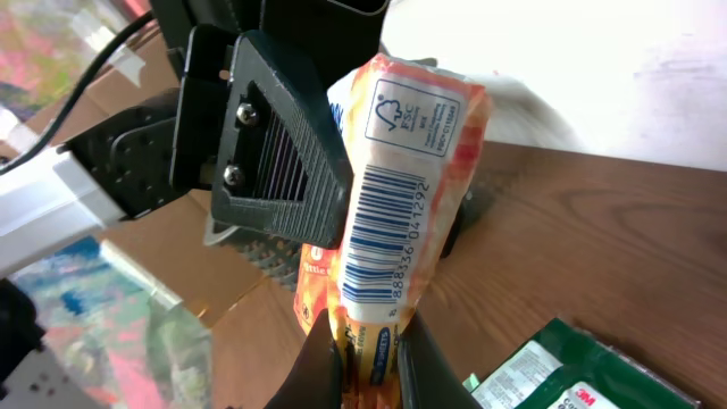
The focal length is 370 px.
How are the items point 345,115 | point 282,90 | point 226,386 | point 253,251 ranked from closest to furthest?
point 345,115 → point 282,90 → point 253,251 → point 226,386

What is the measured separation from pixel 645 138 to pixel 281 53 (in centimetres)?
59.2

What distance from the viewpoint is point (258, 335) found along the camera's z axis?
797 millimetres

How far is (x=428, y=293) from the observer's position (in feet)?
1.943

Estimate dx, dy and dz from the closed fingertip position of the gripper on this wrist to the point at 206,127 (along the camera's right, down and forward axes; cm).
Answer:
(-5.9, -6.4, 4.6)

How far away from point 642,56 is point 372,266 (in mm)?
546

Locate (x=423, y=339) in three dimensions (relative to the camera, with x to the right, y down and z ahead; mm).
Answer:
(13, 27, 74)

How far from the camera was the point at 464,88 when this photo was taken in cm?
6.6

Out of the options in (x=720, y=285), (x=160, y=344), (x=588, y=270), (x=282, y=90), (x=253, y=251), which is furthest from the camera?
(x=160, y=344)

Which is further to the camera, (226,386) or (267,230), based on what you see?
(226,386)

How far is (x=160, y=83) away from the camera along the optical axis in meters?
0.799

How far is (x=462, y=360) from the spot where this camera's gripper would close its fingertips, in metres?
0.430

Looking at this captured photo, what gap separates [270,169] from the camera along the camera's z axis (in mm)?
113

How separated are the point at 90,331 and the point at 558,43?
1.139 metres

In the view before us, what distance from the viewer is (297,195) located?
0.098 meters

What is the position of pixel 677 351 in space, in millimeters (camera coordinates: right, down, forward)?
(299, 140, 344)

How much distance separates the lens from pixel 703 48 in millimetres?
394

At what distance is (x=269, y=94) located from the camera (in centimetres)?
10.6

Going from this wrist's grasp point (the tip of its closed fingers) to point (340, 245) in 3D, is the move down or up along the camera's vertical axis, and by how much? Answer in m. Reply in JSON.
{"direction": "up", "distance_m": 0.026}

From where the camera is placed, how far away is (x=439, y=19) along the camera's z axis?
723mm

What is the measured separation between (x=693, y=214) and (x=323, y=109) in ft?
1.759

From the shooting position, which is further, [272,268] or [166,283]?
[166,283]

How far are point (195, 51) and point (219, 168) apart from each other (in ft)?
0.140

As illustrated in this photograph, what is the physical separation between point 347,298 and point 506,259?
530 mm

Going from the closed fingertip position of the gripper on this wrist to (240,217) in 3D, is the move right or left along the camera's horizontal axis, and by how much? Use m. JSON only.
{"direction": "left", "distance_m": 0.038}

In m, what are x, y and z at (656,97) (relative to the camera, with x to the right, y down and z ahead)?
(0.381, -0.136, 0.469)

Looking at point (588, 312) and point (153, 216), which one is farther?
point (153, 216)
